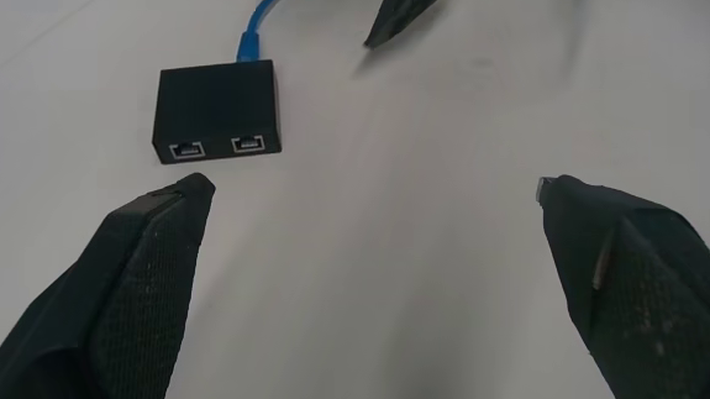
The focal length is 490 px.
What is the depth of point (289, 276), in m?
0.177
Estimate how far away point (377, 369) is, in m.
0.157
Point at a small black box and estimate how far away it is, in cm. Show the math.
Location: (217, 111)
Edges: (155, 118), (278, 105)
Apparent size = √((278 − 155)² + (118 − 105)²) = 124 px
Physical size ≈ 5.3 cm
Distance from the camera = focal length × physical size ÷ apparent size = 490 × 5.3 ÷ 124 = 20.9 cm
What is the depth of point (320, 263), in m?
0.180
